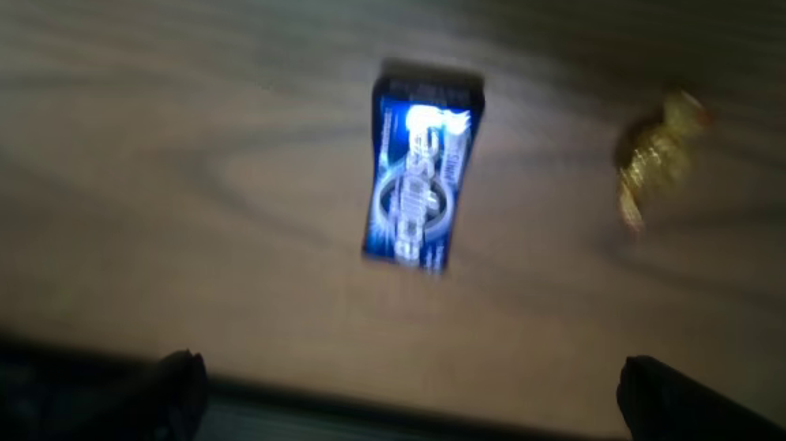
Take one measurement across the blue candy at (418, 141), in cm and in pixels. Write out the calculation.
Real size ≈ 8.2 cm
Endpoints: (389, 262), (436, 67)
Size in the image = √((436 - 389)² + (262 - 67)²) = 201 px
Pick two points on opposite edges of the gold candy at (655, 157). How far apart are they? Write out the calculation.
Real size ≈ 2.9 cm
Endpoints: (624, 132), (681, 178)
Size in the image = √((681 - 624)² + (178 - 132)²) = 73 px
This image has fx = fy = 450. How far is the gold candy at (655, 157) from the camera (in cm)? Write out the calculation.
Depth = focal length × real size / size in the image = 450 × 2.9 / 73 = 17.9 cm
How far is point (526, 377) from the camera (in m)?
0.27
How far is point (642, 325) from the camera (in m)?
0.24
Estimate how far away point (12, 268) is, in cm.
25.7
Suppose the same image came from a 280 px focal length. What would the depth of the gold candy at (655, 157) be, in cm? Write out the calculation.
Depth = focal length × real size / size in the image = 280 × 2.9 / 73 = 11.1 cm
